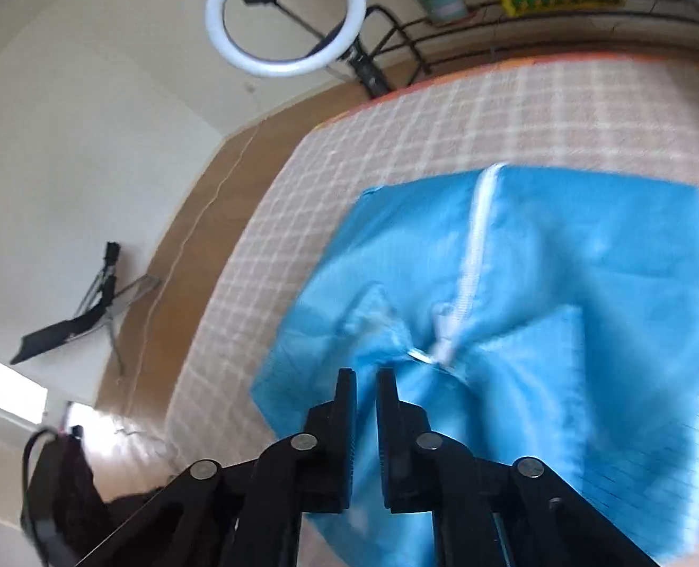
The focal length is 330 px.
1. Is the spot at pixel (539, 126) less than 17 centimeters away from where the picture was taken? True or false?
False.
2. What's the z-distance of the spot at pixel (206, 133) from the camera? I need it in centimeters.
225.1 centimeters.
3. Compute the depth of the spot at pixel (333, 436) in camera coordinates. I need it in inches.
3.1 inches.
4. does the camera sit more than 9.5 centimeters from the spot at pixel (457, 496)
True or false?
False.
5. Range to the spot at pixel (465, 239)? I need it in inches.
6.9 inches.
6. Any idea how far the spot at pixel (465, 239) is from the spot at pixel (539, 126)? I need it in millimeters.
168 millimeters.
